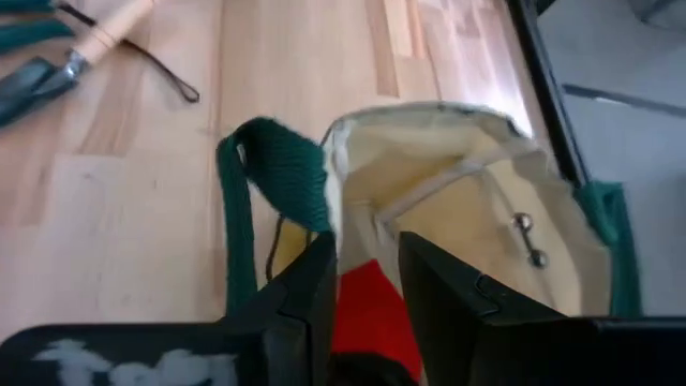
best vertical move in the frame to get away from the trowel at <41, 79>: down
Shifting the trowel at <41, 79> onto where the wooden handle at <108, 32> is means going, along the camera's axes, 2.8cm to the right, 4.3cm up and 2.5cm forward.
